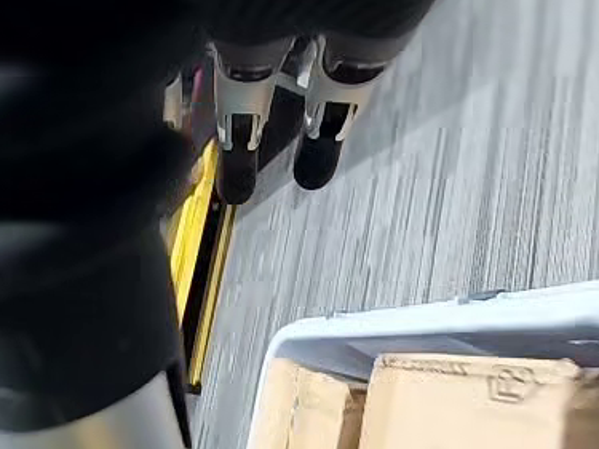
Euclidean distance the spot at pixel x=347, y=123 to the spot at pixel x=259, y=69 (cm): 3.7
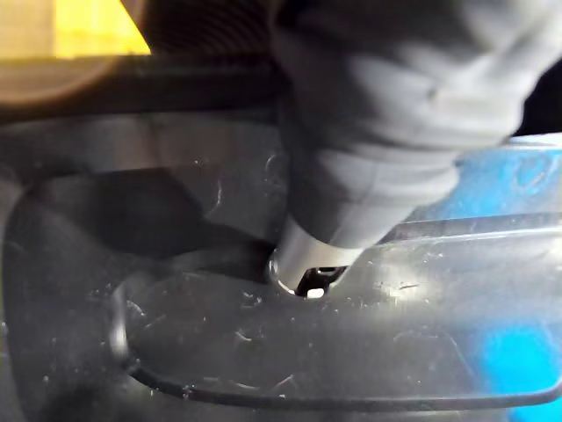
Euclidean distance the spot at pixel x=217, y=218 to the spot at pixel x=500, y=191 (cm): 13.0
